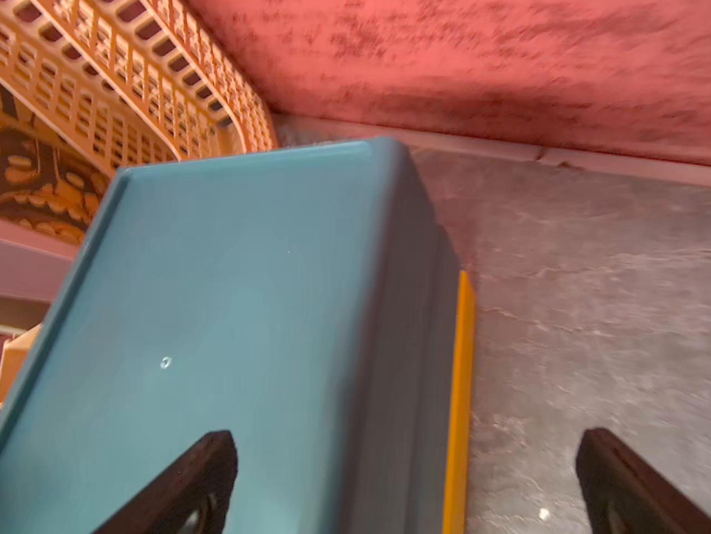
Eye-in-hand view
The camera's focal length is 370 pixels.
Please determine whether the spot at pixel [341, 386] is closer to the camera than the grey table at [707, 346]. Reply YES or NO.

YES

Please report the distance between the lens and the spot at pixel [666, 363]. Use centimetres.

Roughly 26.2 centimetres from the viewpoint.

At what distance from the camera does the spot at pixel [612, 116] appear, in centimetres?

The camera is 31.3 centimetres from the spot at pixel [612, 116].

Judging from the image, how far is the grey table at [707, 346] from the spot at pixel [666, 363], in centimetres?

They're about 3.1 centimetres apart.

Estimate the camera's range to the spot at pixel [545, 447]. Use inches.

Somewhere near 11.1 inches.

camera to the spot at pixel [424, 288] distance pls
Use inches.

That's 7.4 inches.

